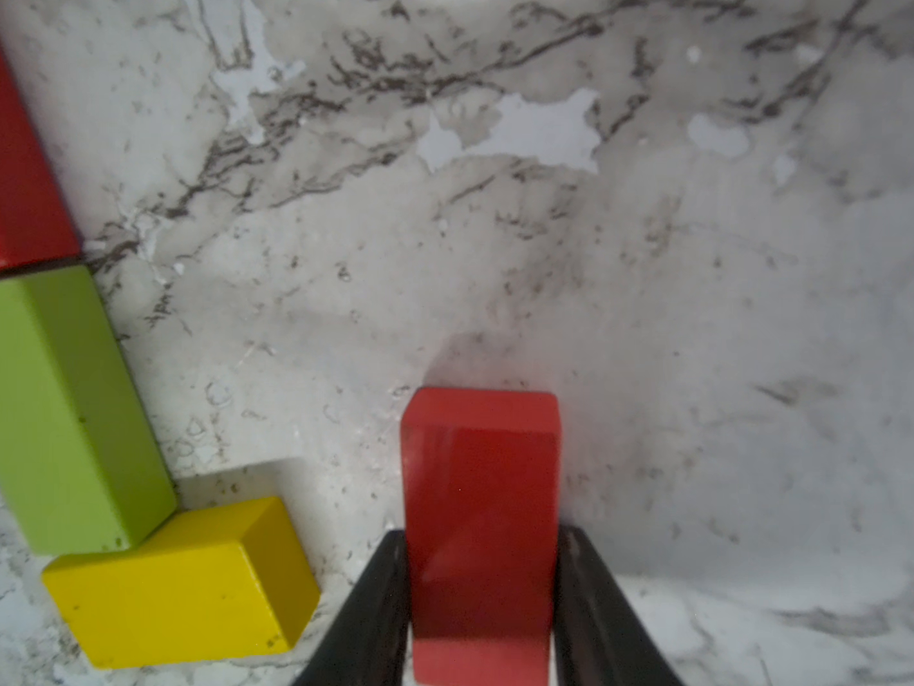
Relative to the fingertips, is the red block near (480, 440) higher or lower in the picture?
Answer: In the picture, the red block near (480, 440) appears higher than the fingertips.
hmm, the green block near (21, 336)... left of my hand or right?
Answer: Left for the green block near (21, 336).
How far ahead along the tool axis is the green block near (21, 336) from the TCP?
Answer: About 13 mm, forward only.
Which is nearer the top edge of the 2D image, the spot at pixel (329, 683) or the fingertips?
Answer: The fingertips are closer to the top edge than the spot at pixel (329, 683).
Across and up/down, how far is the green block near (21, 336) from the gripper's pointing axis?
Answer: It's 93 mm to the left and 44 mm up in the gripper's frame.
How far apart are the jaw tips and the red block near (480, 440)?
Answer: Around 34 mm to the red block near (480, 440).
